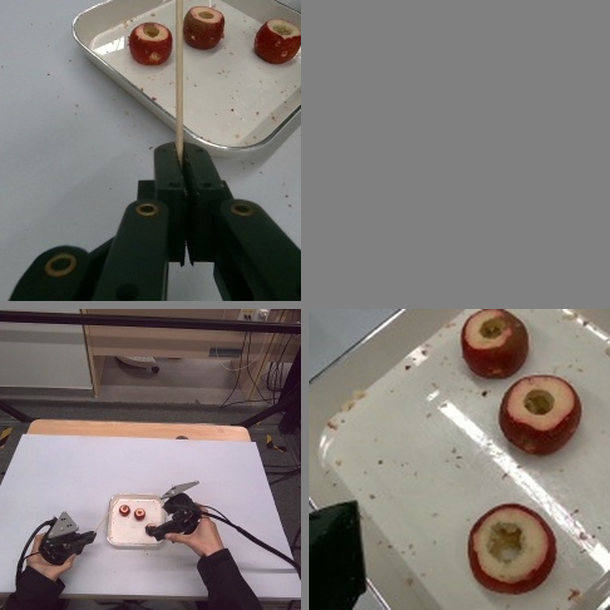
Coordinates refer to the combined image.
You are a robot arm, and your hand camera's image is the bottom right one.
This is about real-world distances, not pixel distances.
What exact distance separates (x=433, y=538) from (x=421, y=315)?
0.105 metres

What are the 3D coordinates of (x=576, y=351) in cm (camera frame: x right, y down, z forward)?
(5.2, -4.8, 18.1)

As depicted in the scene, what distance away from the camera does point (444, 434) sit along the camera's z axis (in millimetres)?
180

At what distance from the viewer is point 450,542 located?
0.159m

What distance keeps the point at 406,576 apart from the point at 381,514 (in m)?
0.029

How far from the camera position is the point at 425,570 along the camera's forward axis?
157 millimetres

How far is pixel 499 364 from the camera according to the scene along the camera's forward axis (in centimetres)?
17.4

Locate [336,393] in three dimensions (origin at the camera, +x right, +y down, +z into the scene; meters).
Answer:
(-0.055, -0.030, 0.196)

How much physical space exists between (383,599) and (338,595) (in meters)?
0.062

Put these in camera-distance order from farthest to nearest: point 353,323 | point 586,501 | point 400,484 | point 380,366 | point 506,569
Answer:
point 353,323 > point 380,366 > point 400,484 > point 586,501 > point 506,569

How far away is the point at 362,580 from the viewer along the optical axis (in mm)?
96

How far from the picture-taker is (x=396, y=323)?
0.640 feet

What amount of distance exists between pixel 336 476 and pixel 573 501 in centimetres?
10.2

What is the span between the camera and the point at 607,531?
145 millimetres

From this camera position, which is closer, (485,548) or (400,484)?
(485,548)

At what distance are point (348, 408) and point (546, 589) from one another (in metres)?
0.122

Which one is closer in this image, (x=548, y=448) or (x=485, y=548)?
(x=485, y=548)

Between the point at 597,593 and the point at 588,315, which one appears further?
the point at 588,315

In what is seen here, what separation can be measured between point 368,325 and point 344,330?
0.014m

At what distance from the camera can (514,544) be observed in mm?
138

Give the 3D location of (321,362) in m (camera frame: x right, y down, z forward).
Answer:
(-0.069, -0.048, 0.220)

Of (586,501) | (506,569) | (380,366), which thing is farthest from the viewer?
(380,366)

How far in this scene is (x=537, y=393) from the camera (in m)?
0.157
